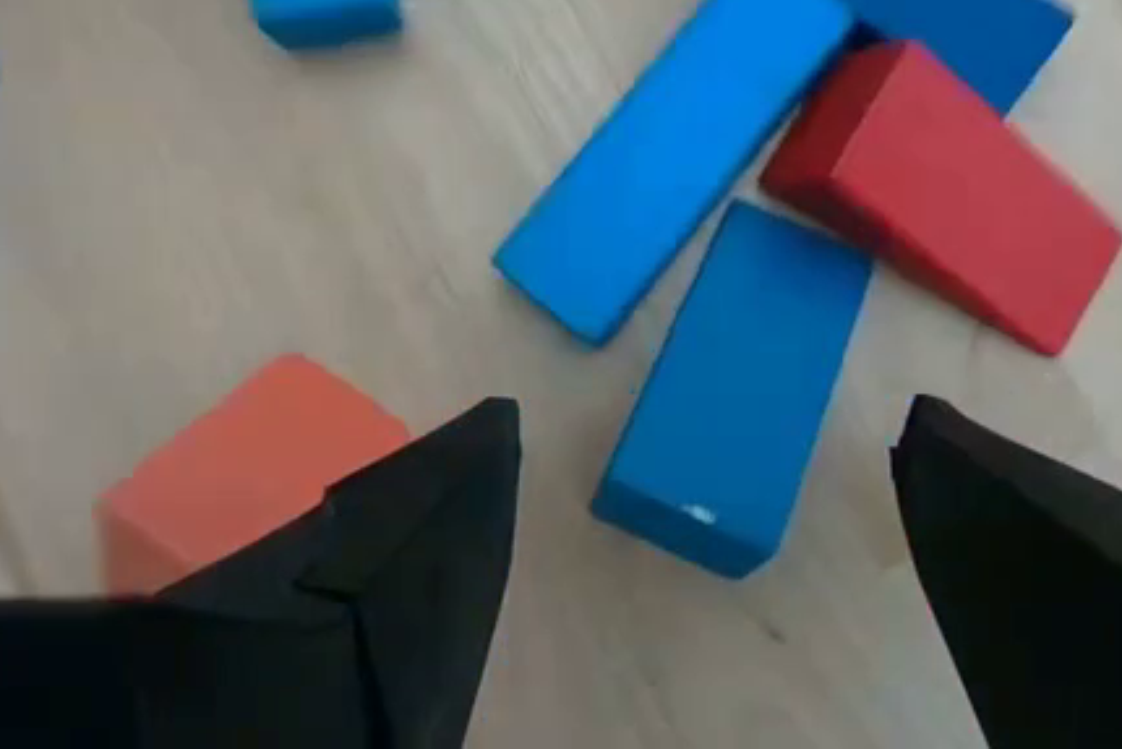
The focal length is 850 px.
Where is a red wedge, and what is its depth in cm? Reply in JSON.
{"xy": [945, 194], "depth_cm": 14.3}
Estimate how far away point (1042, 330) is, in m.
0.153
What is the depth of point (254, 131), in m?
0.165
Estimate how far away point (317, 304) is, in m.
0.161
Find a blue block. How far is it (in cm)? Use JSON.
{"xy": [734, 384], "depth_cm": 14.1}
